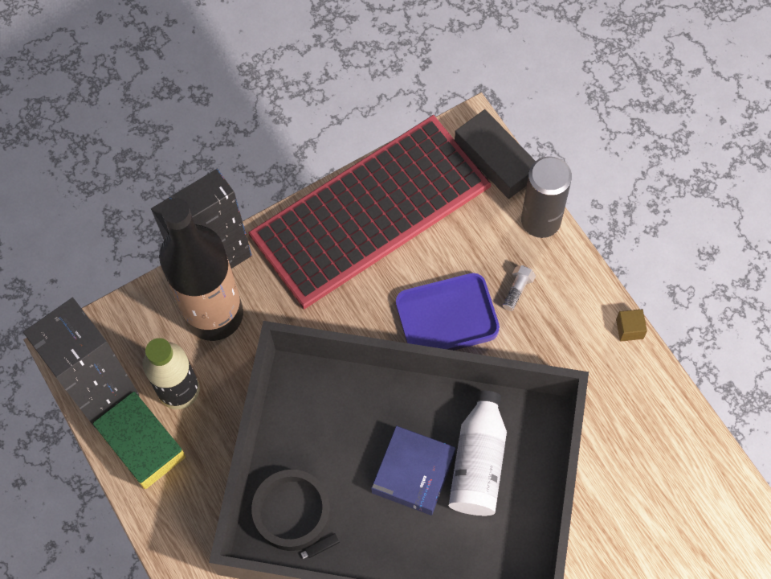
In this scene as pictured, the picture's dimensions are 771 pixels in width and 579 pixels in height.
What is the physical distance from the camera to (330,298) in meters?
1.72

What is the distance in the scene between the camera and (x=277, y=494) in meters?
1.62

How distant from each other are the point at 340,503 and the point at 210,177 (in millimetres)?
423

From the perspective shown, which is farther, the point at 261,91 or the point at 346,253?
the point at 261,91

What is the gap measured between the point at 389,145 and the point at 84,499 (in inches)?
42.26

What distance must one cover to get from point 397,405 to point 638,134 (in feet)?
4.26

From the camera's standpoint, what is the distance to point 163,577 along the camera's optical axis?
1.58 metres

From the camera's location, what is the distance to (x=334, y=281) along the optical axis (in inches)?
67.40

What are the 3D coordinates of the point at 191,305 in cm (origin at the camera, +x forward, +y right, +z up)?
(158.8, -23.2, -1.9)

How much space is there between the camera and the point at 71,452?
2520mm

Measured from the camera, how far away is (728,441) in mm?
1635

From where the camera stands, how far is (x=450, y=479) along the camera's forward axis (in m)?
1.62

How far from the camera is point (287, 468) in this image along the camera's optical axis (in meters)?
1.63

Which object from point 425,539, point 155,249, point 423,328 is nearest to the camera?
point 425,539

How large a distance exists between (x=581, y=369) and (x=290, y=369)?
0.37 meters

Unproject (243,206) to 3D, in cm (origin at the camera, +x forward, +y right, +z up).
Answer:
(271.3, -28.9, 17.0)

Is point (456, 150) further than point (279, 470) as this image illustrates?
Yes

